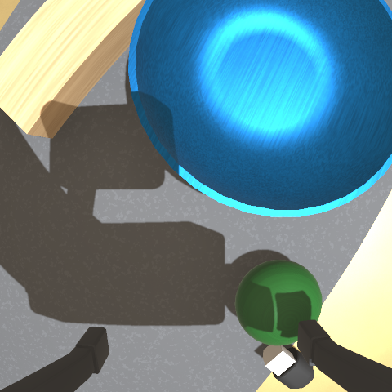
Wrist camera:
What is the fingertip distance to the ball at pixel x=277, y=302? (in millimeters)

36 millimeters.

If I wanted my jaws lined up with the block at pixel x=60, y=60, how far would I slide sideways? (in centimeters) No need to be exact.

Left 7 centimeters.

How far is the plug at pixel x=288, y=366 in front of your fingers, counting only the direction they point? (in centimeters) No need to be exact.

3 centimeters.

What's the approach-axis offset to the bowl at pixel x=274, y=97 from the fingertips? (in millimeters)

38 millimeters.

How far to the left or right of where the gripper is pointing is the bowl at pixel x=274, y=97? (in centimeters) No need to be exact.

Right 4 centimeters.

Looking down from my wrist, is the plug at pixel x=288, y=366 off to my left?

No.

